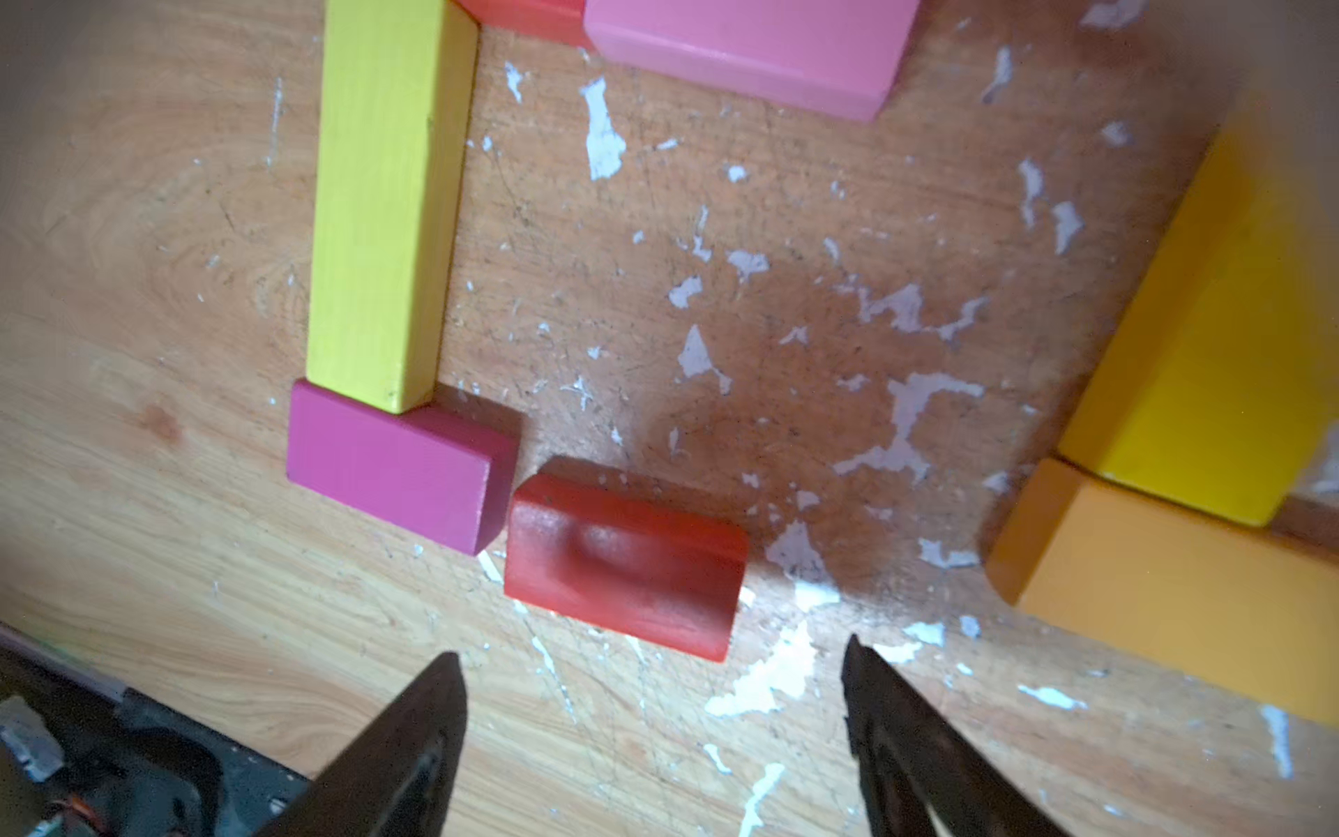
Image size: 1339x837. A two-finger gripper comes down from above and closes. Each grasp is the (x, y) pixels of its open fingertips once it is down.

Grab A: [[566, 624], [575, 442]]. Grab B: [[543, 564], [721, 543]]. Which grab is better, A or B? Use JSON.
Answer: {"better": "A", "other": "too_narrow"}

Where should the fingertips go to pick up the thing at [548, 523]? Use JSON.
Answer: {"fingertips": [[614, 639], [642, 460]]}

